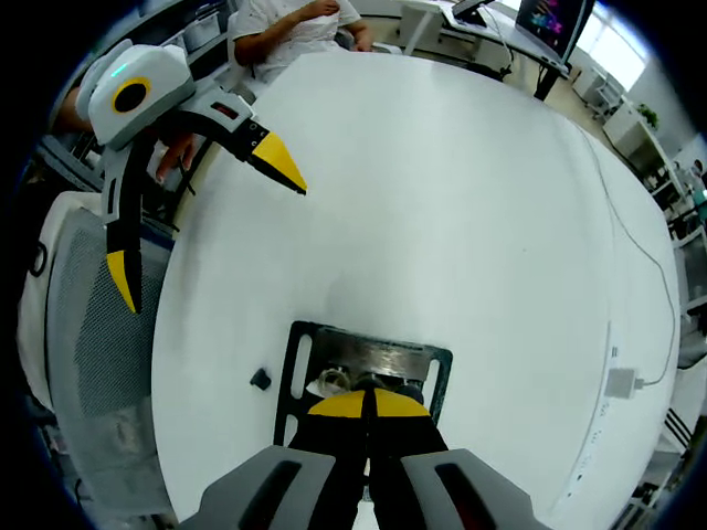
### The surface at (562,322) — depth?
183 mm.

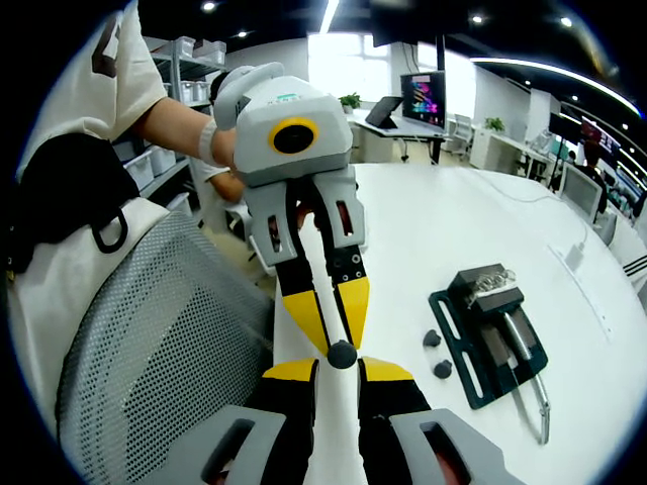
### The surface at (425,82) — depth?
571 mm.

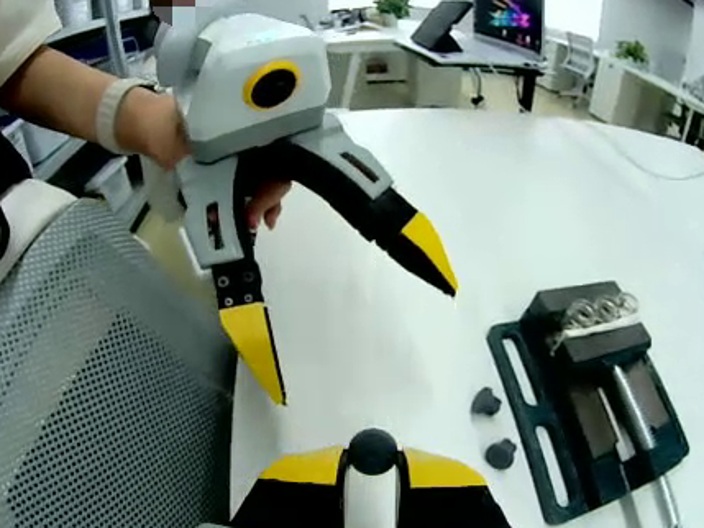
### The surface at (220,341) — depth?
249 mm.

